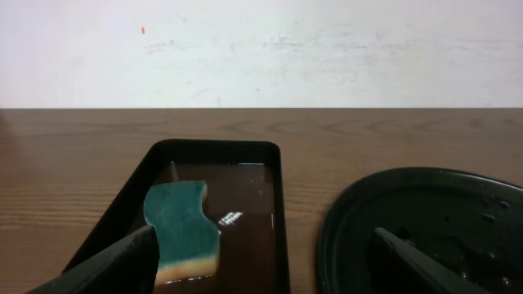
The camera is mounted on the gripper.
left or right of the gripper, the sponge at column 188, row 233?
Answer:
Left!
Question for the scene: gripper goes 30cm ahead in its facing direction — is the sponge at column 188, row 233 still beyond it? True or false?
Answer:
False
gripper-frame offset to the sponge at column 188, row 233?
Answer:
Left: 7.4cm, then down: 12.0cm, then forward: 12.6cm
